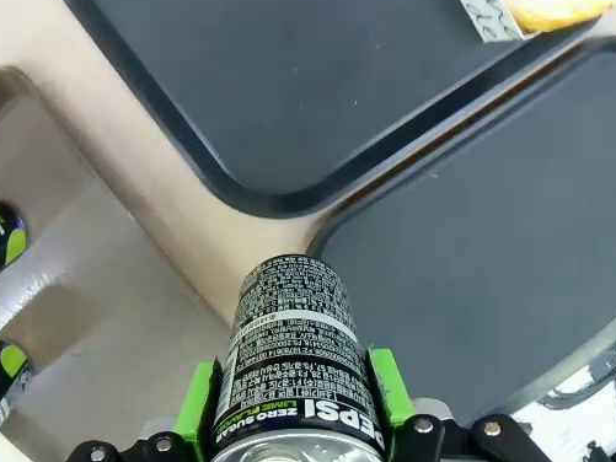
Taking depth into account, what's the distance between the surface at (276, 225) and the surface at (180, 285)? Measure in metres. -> 0.084
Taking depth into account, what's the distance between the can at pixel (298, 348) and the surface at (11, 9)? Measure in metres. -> 0.298
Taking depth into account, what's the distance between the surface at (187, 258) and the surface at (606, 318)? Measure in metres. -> 0.382
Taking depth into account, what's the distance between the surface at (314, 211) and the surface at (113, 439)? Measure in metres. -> 0.295
